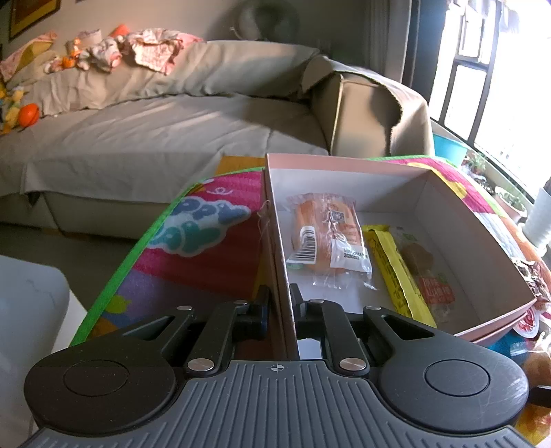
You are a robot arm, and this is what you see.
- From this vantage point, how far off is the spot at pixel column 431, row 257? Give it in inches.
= 8.9
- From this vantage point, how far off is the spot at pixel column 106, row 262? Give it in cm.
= 77.8
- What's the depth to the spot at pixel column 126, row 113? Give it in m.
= 0.821
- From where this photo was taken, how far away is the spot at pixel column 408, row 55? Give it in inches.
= 29.4
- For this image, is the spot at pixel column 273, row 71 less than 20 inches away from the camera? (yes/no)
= No
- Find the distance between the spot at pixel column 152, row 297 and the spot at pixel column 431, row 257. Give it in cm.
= 25.5
